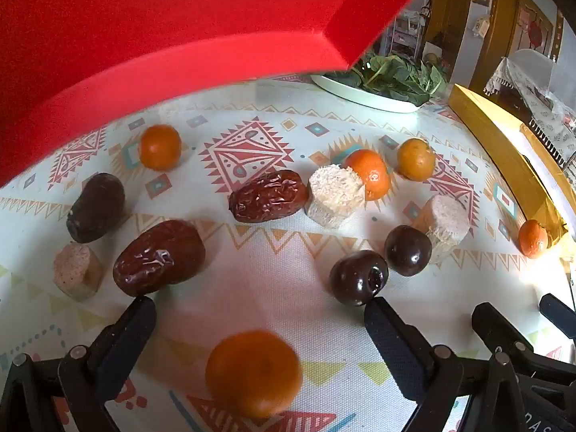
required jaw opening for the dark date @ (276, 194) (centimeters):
2.4
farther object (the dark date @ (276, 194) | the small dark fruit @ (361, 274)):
dark date
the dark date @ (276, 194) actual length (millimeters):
42
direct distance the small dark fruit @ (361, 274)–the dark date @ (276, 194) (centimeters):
5.8
